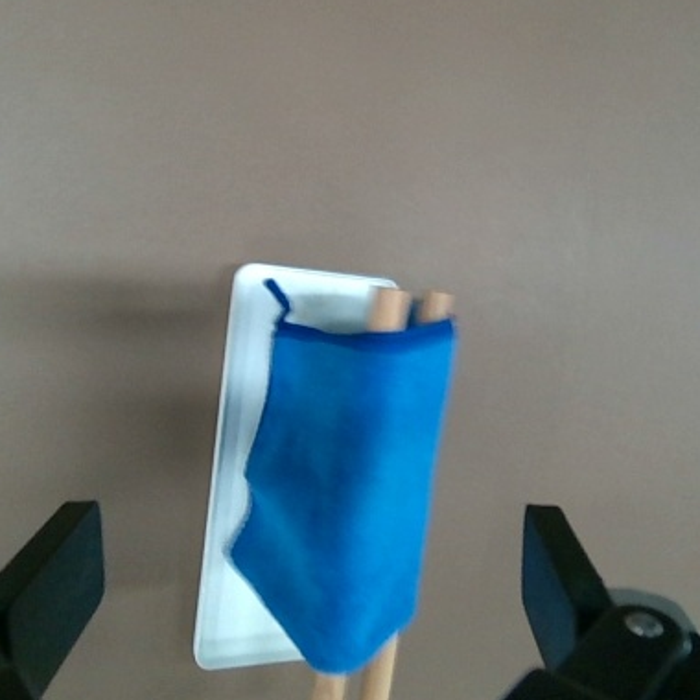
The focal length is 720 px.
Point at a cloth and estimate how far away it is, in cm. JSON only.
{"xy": [328, 546], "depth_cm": 31.8}
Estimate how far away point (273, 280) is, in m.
0.419
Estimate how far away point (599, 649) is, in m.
0.100
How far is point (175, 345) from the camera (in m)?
0.408
